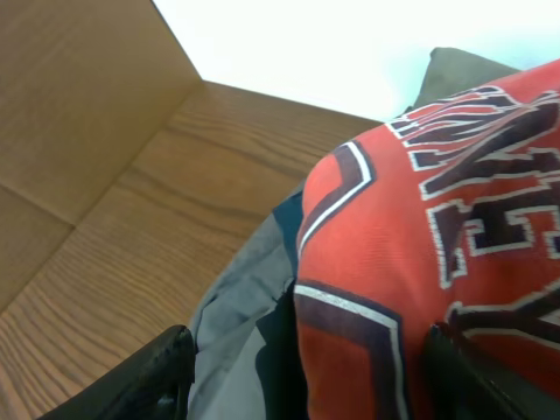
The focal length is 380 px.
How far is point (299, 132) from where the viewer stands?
0.363 m

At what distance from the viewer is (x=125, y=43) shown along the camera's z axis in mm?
363

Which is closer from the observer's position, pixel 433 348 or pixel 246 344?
pixel 433 348

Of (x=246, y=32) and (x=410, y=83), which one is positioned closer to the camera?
(x=410, y=83)

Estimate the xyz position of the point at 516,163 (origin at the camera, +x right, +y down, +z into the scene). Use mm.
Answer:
(71, -14, 108)

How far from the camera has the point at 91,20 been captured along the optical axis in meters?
0.334

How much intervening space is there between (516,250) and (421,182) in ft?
0.104

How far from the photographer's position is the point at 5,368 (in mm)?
331

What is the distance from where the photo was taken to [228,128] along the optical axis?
39.9 centimetres

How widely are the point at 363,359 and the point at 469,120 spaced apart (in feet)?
0.291

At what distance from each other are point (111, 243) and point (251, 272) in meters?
0.166

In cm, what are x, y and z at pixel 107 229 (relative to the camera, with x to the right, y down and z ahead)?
(-16.6, 1.9, 37.9)

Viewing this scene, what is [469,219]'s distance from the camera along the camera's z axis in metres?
0.104

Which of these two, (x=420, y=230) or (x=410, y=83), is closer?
(x=420, y=230)

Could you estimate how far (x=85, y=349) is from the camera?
0.315m

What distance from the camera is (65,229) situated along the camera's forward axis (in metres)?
0.388

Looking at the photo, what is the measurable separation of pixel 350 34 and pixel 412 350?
0.243 metres

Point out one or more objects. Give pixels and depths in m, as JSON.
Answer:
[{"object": "brown cardboard wall", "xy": [39, 128], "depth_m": 0.338}]
